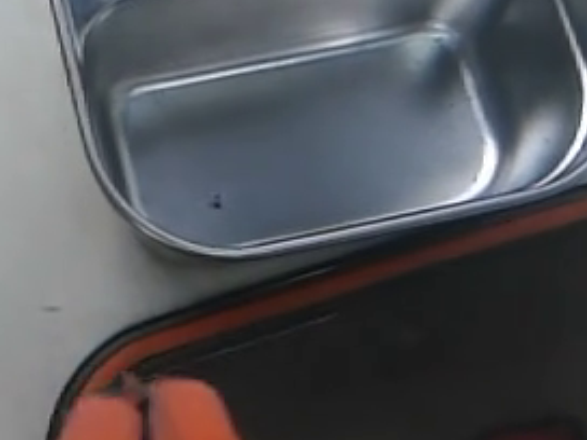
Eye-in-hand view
Not the pixel distance, the real one: how far is pixel (14, 158) from pixel (497, 158)?
A: 10.6in
B: 18.1in
C: 3.7in
D: 6.2in
D: 6.2in
how far is pixel (67, 361) from pixel (503, 24) in real life
A: 4.6in
B: 6.9in
C: 3.0in
B: 6.9in
Looking at this photo, what's the depth of pixel (14, 158)?
A: 4.4in
B: 2.5in
C: 13.4in
D: 7.7in
C: 13.4in
what depth is pixel (503, 24) at
A: 13.8in
B: 29.6in
A: 13.8in
So how far is pixel (292, 212) from pixel (22, 309)?
A: 1.8in
B: 3.6in
C: 7.4in
D: 15.0in
B: 3.6in
At what distance from the camera does pixel (503, 352) appear?
A: 13.5in
B: 7.9in
A: 13.5in
